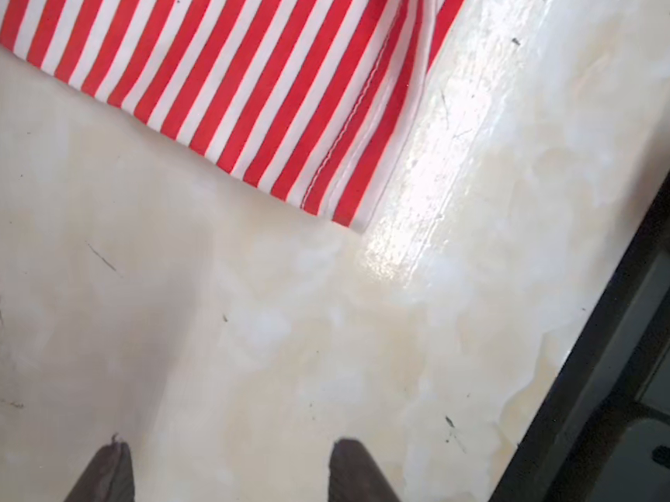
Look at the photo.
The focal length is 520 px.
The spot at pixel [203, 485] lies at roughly 7 inches from the camera.
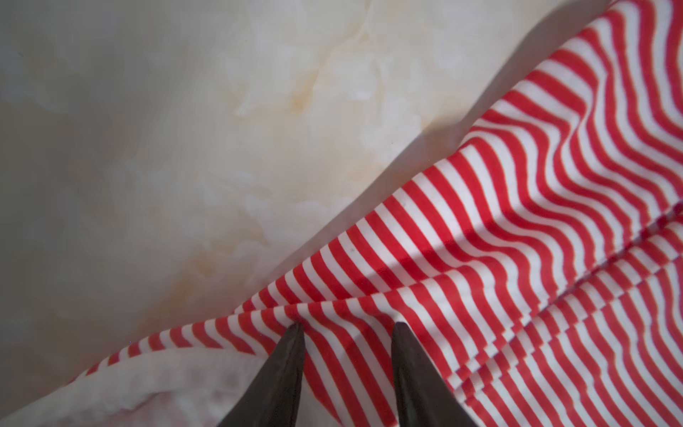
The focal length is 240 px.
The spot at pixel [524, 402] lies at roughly 4 inches from the camera.
